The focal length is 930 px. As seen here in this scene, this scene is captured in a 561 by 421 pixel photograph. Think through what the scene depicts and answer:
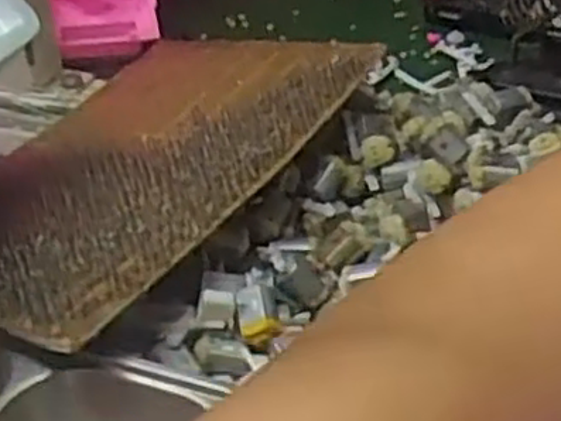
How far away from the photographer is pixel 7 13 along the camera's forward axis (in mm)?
471

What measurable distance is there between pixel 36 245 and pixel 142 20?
31.3 cm

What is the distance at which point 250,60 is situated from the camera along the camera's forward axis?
602 mm

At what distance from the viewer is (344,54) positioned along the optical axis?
1.881 feet

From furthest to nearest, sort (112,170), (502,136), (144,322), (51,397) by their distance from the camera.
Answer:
(502,136) > (112,170) > (144,322) > (51,397)

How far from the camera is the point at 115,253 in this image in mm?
437

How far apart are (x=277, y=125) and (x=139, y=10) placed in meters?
0.266

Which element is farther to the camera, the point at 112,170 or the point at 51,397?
the point at 112,170

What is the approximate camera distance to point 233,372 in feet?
1.456

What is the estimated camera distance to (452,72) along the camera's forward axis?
669mm

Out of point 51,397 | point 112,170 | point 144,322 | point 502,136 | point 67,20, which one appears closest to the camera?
point 51,397

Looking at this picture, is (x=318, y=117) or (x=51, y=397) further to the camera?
(x=318, y=117)

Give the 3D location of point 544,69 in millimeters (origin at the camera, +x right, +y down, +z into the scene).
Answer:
(186, -99, 664)

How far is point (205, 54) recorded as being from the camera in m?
0.629

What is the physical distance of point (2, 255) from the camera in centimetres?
45.6

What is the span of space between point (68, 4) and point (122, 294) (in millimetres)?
394

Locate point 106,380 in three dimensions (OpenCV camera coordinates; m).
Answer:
(-0.077, 0.075, 0.405)

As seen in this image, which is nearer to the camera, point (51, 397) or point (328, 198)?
point (51, 397)

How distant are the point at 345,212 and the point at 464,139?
0.279ft

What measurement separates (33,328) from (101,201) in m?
0.100

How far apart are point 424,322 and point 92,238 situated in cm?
25.4

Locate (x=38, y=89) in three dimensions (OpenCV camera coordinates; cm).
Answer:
(-17.3, -8.6, 65.9)

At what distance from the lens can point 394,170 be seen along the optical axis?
1.766 feet
